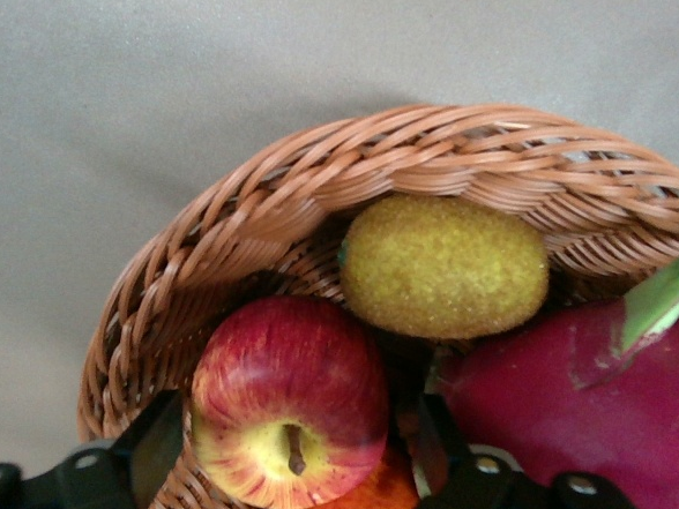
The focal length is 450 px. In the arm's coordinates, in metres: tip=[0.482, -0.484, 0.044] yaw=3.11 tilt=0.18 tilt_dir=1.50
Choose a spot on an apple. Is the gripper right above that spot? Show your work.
Apple: pixel (291, 413)
Where the gripper would land: (301, 423)
Gap right in the picture ≈ -0.001 m
Gap up in the picture ≈ 0.023 m
Picture right, in the arm's axes = (cos(yaw), sin(yaw)) = (cos(3.11), sin(3.11)) = (-1.000, 0.032)
Picture up, in the arm's axes = (-sin(yaw), cos(yaw)) = (-0.032, -1.000)
Move = gap right × picture right + gap up × picture up = -0.001 × (-1.000, 0.032) + 0.023 × (-0.032, -1.000) = (0.000, -0.023) m
New position = tip + move = (0.482, -0.484) + (0.000, -0.023) = (0.482, -0.507) m
Length of the move = √(0.000² + (-0.023)²) = 0.023 m
Lined up (within 0.02 m)? 0.023 ≥ 0.02, so no
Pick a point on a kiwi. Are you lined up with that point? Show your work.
Kiwi: pixel (437, 267)
Where the gripper would land: (301, 423)
Gap right in the picture ≈ 0.042 m
Gap up in the picture ≈ 0.066 m
Picture right, in the arm's axes = (cos(yaw), sin(yaw)) = (cos(3.11), sin(3.11)) = (-1.000, 0.032)
Picture up, in the arm's axes = (-sin(yaw), cos(yaw)) = (-0.032, -1.000)
Move = gap right × picture right + gap up × picture up = 0.042 × (-1.000, 0.032) + 0.066 × (-0.032, -1.000) = (-0.044, -0.065) m
New position = tip + move = (0.482, -0.484) + (-0.044, -0.065) = (0.438, -0.549) m
Length of the move = √((-0.044)² + (-0.065)²) = 0.078 m
Lined up (within 0.02 m)? 0.078 ≥ 0.02, so no
